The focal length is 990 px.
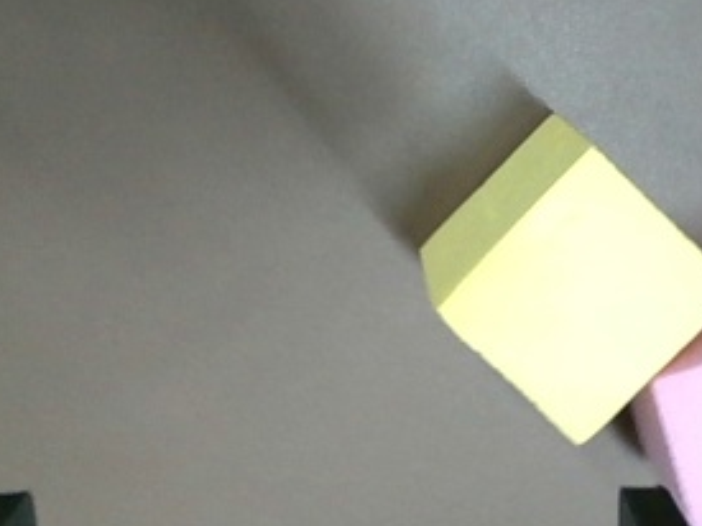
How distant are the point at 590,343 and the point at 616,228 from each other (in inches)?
1.36

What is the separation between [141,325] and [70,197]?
0.157 ft

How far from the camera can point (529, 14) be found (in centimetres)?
30.3

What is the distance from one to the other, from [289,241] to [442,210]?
51 mm

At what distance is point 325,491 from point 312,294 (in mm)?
70

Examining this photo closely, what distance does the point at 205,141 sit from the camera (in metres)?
0.315

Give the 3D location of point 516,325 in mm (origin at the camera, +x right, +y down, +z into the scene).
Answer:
(46, 17, 277)

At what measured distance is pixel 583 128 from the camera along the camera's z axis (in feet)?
1.031

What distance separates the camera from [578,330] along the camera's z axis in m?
0.278

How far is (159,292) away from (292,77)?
83mm

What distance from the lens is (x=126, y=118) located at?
0.313m

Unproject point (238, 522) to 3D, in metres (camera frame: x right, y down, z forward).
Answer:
(-0.038, 0.088, 0.353)

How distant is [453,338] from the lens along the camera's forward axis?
33.5cm

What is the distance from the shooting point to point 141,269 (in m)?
0.327

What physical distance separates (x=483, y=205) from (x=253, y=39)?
88 mm

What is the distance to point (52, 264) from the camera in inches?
12.87

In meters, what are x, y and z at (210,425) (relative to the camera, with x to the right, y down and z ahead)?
(-0.047, 0.053, 0.343)

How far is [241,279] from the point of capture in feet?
1.077
